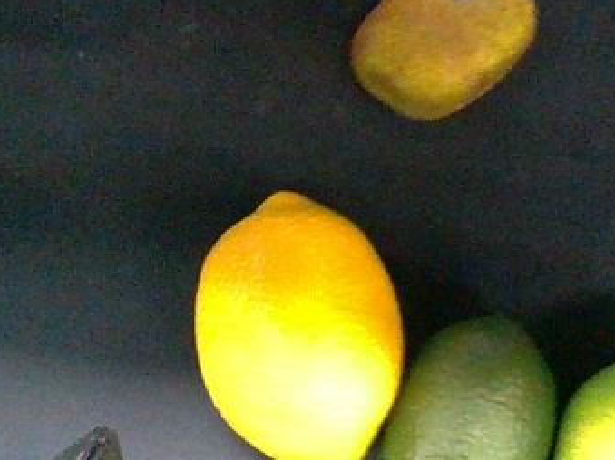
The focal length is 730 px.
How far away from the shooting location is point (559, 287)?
268 millimetres

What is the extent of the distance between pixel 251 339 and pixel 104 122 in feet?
0.423

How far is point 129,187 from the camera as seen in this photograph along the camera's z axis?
0.930ft

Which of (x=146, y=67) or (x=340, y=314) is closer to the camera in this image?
(x=340, y=314)

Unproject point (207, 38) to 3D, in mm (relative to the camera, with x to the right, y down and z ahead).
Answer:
(-39, -76, 303)

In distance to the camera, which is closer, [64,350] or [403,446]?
[403,446]

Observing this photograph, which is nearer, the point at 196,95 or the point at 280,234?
the point at 280,234

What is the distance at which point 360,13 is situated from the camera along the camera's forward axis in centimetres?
30.4

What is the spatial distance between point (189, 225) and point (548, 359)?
14.3 centimetres

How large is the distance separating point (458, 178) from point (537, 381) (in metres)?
0.094

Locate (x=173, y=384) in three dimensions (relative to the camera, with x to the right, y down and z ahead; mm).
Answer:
(-47, 55, 257)

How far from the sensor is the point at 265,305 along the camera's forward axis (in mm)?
207

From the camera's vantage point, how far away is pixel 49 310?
267mm

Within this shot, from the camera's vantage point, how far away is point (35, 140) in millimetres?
290

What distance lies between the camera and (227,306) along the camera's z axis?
21.4 centimetres

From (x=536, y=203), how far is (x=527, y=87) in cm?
5.0

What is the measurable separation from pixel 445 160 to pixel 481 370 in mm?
99

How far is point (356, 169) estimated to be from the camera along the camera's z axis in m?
0.283

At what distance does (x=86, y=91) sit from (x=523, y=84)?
6.87 inches

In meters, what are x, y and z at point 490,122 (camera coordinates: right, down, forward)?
(0.073, -0.043, 0.289)

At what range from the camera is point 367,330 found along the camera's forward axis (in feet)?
0.686
